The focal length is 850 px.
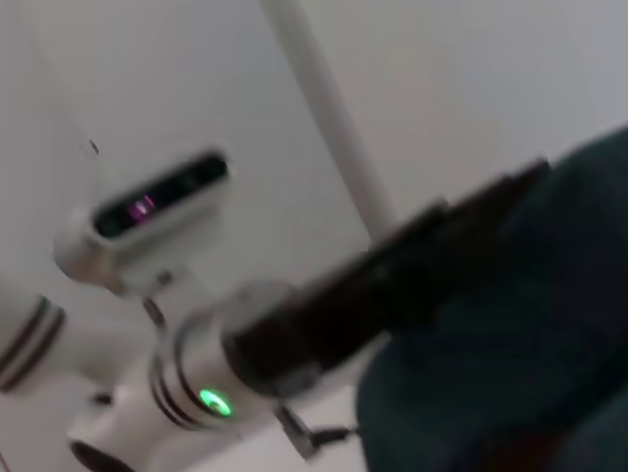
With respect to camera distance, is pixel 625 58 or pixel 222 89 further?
pixel 222 89

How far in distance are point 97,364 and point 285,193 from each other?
0.85m

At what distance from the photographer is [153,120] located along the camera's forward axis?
4.166ft

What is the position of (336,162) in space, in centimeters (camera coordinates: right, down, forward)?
(3.5, -11.6, 133.1)

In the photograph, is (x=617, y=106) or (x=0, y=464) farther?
(x=0, y=464)

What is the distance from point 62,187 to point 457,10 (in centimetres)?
65.6

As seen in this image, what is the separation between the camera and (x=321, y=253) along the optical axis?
4.332ft

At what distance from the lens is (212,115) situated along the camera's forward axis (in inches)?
50.37

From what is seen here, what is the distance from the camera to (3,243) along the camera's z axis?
49.23 inches

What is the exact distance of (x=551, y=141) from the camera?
0.86m

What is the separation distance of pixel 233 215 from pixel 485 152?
0.46 meters

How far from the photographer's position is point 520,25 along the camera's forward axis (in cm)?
82.2

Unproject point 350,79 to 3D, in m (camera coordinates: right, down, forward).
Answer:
(0.051, -0.220, 1.197)

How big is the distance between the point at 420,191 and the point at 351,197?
187 mm

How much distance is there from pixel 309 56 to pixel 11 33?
43.6 cm

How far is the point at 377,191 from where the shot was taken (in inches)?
49.91

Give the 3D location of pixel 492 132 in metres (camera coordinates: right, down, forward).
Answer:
(0.197, -0.114, 0.946)

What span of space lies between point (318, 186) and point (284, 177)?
2.13 inches

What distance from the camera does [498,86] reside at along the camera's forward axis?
2.944 feet

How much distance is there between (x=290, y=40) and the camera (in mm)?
1290

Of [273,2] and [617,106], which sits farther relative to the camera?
[273,2]
